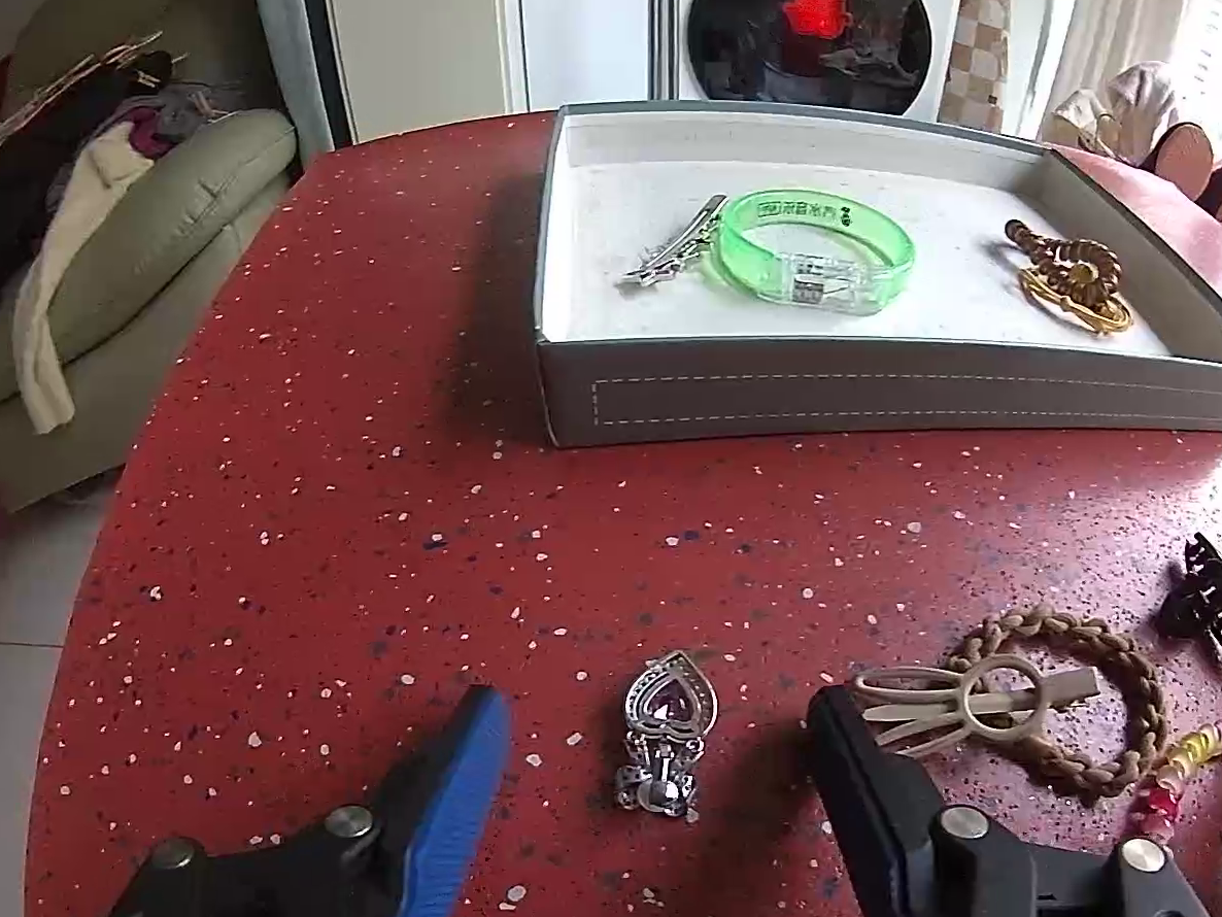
### From where this photo was taken, how far away is the silver heart pendant? Use cm.
11

### In this image, is the silver heart pendant narrower than 4 centimeters?
Yes

